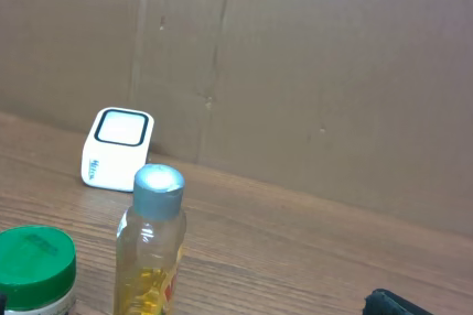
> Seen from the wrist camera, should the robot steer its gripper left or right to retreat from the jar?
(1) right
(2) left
1
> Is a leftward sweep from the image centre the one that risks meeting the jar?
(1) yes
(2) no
1
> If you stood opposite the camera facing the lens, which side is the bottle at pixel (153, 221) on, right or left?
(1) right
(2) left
1
